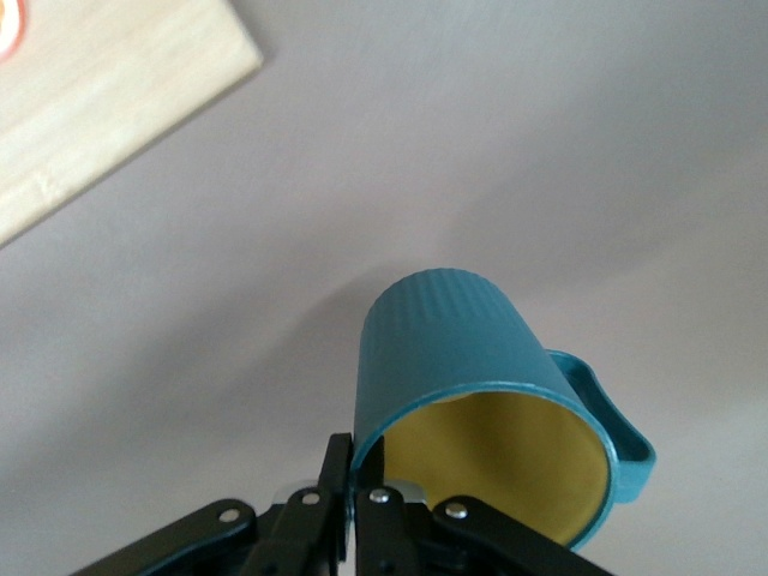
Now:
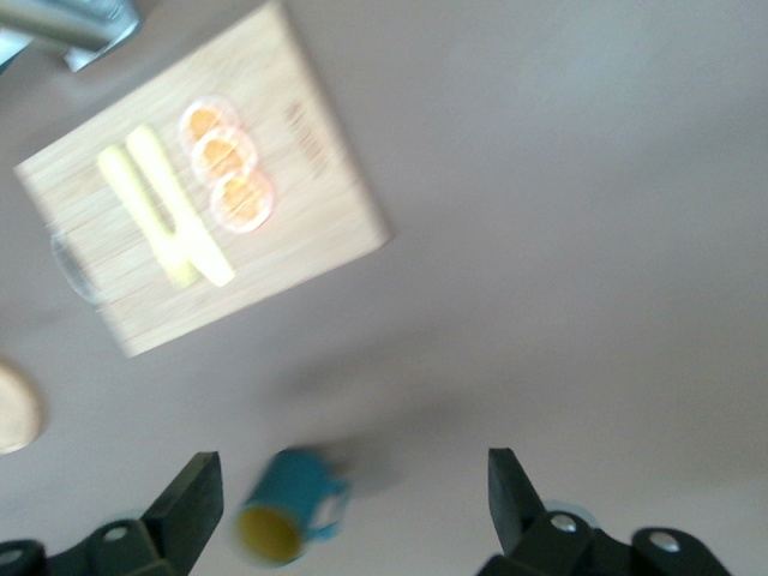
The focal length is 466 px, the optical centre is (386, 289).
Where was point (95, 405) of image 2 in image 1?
out of view
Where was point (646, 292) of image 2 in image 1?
[683, 98]
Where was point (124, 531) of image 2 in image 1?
on the gripper
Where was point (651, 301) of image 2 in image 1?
[690, 113]
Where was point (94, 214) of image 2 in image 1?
out of view
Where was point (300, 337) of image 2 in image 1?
[149, 264]
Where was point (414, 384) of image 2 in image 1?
[352, 309]
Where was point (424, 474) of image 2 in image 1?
hidden
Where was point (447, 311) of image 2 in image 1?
[386, 177]
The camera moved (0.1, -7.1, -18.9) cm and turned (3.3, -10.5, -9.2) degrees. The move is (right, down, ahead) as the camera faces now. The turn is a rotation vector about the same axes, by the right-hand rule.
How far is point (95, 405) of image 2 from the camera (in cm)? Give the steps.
Match in image 1: out of view, so can't triangulate
Estimated depth ≈ 58.5 cm
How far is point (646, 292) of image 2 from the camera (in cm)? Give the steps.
Match in image 1: (683, 98)
Lens distortion: small
With the camera's turn undone = (683, 98) rotated by (-3.3, 10.5, 9.2) degrees = (843, 165)
Shift in x = 843 − 646 = 197 px
Pixels from centre = 843 − 386 = 457 px
Depth = (focal length × move right − pixels from centre × move ahead) ÷ shift = (466 × 0.1 − 457 × (-18.9)) ÷ 197 = (46.6 − (-8637.3)) ÷ 197 = 8683.9 ÷ 197 = 44.1 cm
